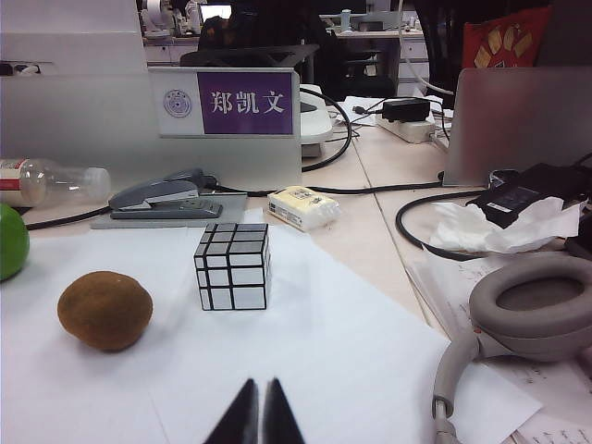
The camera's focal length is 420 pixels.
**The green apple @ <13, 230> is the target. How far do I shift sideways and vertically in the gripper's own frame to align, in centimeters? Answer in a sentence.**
Move the gripper 27.6 cm to the left and 14.0 cm down.

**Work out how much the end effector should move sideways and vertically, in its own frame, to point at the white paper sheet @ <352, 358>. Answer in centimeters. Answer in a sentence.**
The gripper should go 4.4 cm to the right and 17.3 cm down.

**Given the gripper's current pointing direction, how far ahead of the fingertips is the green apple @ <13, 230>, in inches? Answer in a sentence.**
To be level with the green apple @ <13, 230>, the gripper must still advance 10.8 in.

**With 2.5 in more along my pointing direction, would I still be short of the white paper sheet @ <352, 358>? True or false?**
true

